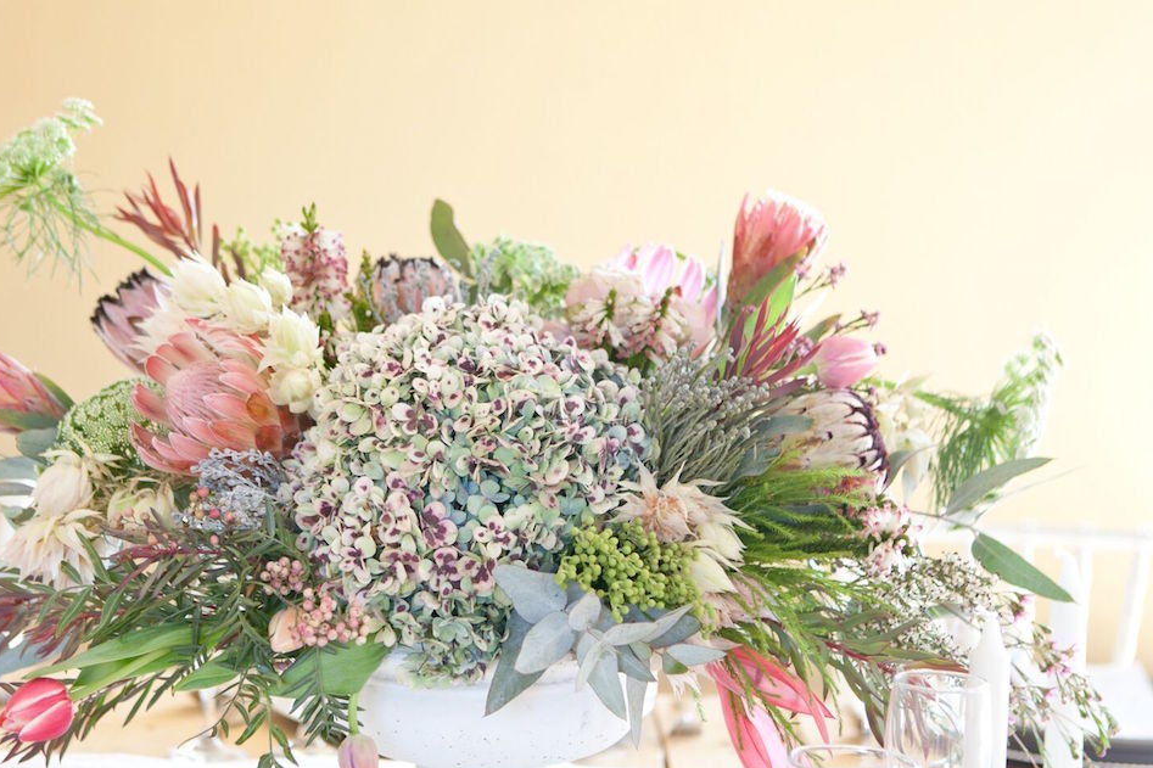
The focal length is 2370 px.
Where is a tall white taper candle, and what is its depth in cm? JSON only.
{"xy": [997, 764], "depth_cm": 136.4}
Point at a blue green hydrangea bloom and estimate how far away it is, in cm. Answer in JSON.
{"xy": [459, 470], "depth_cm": 136.2}
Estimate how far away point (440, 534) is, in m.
1.36
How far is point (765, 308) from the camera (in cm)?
144.5
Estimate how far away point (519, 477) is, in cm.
136.8
